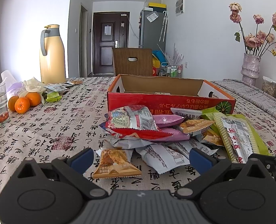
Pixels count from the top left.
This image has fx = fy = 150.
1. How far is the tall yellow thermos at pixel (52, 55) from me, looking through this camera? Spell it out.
fifty-nine centimetres
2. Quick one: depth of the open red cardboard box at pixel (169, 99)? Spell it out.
thirty-three centimetres
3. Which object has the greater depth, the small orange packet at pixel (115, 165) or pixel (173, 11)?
pixel (173, 11)
